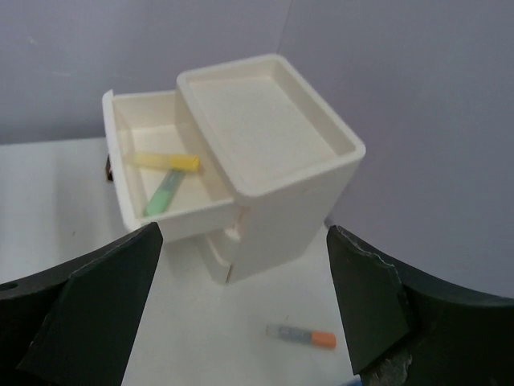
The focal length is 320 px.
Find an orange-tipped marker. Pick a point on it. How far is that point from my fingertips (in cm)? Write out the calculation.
Where the fingertips would meet: pixel (243, 233), depth ≈ 14.9 cm
Orange-tipped marker: pixel (324, 339), depth ≈ 52.3 cm
Forward = object depth - fingertip depth = 52.3 - 14.9 = 37.4 cm
Right of the fingertips ≈ 11.8 cm
Down from the fingertips ≈ 22.1 cm
Distance = √(forward² + right² + down²) = √(37.4² + 11.8² + 22.1²) = 45.0 cm
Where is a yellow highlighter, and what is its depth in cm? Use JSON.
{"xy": [188, 162], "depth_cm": 47.0}
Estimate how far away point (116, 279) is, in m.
0.103
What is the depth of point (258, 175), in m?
0.407
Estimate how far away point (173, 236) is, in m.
0.393
